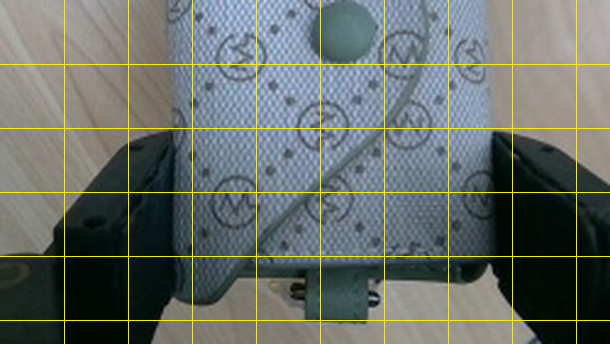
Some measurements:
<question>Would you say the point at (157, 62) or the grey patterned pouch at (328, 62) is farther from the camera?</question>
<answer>the point at (157, 62)</answer>
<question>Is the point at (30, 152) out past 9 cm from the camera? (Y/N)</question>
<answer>Y</answer>
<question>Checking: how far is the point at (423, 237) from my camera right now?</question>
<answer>8.3 cm</answer>
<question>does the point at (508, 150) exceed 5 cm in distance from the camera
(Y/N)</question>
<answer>Y</answer>
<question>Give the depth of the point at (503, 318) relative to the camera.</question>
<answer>25.1 cm</answer>
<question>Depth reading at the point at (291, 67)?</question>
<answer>7.9 cm</answer>
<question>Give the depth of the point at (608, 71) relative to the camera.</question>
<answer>25.8 cm</answer>
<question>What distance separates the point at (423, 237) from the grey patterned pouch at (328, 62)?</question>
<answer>3.1 cm</answer>
